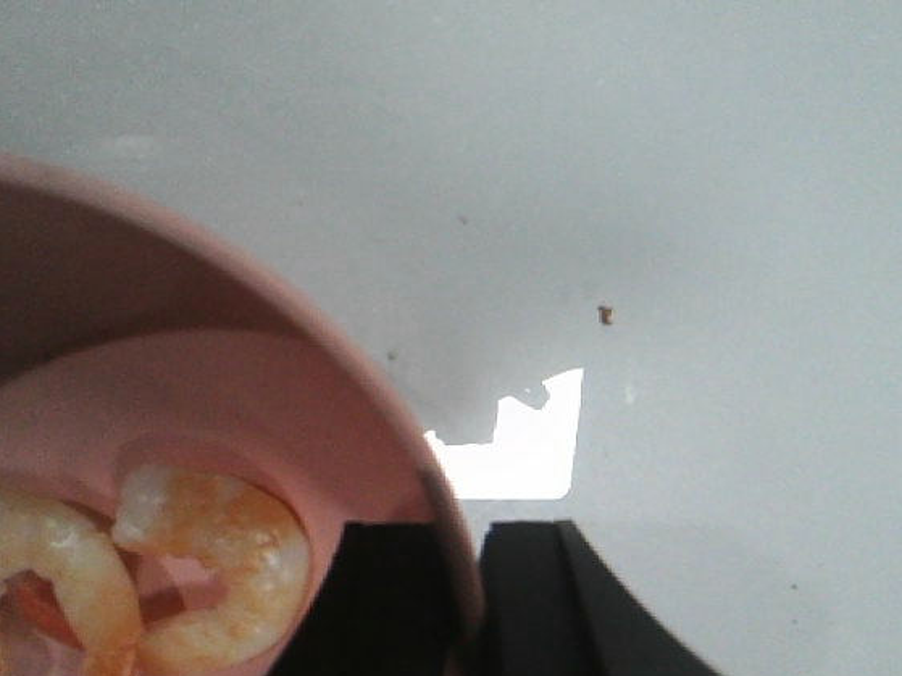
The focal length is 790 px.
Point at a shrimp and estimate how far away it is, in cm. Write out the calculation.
Location: (176, 512)
Edges: (196, 471), (236, 662)
Size in pixels = √((236 - 196)² + (662 - 471)²) = 195 px
Actual size ≈ 3.8 cm
Depth = focal length · actual size / size in pixels = 790 · 3.8 / 195 = 15.4 cm
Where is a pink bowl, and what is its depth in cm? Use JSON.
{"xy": [107, 338], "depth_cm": 15.2}
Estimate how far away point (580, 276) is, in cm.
16.0
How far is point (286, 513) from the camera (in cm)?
15.4
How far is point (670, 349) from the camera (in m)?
0.17
